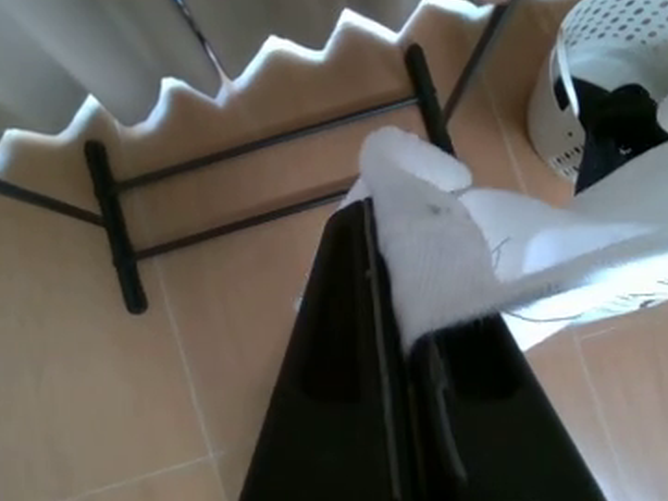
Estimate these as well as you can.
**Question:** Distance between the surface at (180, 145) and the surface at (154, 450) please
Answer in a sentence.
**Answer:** I'd say 0.67 meters.

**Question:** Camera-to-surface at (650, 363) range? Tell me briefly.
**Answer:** Around 1.30 meters.

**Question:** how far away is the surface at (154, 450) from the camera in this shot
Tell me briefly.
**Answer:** Somewhere near 1.31 meters.

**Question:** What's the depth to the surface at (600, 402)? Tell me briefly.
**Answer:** Estimated at 1.29 meters.

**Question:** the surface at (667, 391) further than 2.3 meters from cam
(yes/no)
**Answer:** no

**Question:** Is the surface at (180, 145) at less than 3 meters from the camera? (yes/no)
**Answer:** yes

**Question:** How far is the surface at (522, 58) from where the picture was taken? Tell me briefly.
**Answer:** Roughly 1.38 meters from the viewpoint.

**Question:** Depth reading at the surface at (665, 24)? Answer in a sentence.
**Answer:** The depth is 1.21 meters.

